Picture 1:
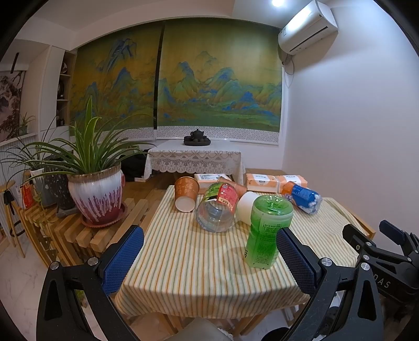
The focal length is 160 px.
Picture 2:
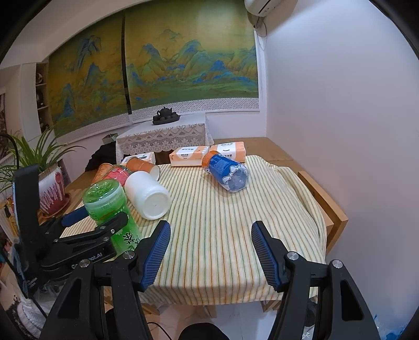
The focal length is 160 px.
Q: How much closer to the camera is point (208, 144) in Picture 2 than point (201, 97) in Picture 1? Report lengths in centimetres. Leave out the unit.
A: 54.7
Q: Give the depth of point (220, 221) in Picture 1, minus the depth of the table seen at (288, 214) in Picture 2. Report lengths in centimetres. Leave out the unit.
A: 4.3
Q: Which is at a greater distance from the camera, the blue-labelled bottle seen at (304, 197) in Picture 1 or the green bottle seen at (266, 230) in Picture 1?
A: blue-labelled bottle
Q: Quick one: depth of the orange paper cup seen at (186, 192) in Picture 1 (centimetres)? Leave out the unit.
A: 40.4
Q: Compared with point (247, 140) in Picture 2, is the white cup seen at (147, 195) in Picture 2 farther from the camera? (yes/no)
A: no
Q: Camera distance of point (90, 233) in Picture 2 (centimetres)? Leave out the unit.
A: 12.5
